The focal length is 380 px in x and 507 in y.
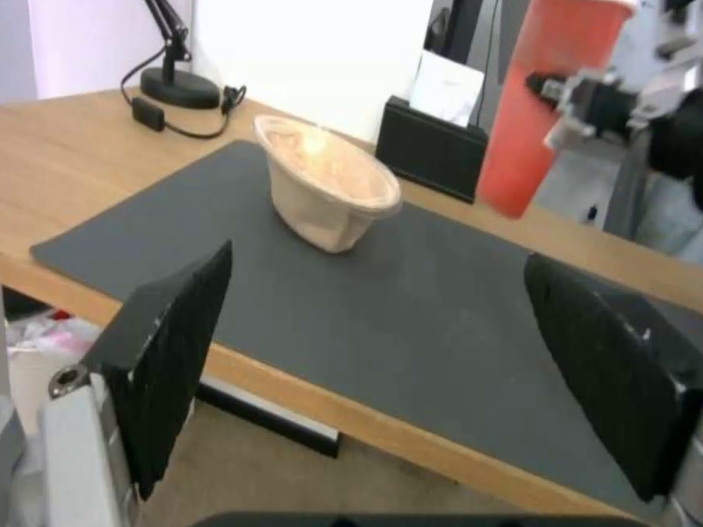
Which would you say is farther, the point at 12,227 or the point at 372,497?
the point at 372,497

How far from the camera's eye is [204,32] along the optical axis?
0.86m

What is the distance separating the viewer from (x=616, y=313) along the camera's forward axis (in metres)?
0.09

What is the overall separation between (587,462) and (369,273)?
0.23 meters

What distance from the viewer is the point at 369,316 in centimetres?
35.3

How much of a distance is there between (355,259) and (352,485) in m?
0.94

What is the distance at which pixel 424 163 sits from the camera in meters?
0.70

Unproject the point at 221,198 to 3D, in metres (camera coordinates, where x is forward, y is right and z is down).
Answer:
(0.446, -0.154, -0.057)

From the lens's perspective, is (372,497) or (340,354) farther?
(372,497)

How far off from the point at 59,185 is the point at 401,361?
1.198ft

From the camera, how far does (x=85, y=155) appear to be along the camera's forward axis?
0.44 m

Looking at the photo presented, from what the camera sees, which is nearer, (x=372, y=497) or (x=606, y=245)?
(x=606, y=245)

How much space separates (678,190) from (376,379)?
127.9 cm

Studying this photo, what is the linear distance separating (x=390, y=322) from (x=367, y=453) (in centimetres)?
105.0

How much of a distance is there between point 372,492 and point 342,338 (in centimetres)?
101.3

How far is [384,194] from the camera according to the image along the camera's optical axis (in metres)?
0.42

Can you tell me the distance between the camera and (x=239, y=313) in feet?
1.01

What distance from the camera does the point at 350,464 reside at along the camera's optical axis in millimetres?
1256

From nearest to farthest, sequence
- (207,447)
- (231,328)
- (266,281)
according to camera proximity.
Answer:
(231,328) → (266,281) → (207,447)

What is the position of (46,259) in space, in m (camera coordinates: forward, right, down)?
(0.291, -0.238, -0.002)

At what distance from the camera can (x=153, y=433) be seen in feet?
0.28

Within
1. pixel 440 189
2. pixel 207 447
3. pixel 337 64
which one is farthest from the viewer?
pixel 207 447

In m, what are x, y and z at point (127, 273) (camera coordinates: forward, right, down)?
(0.308, -0.183, 0.006)
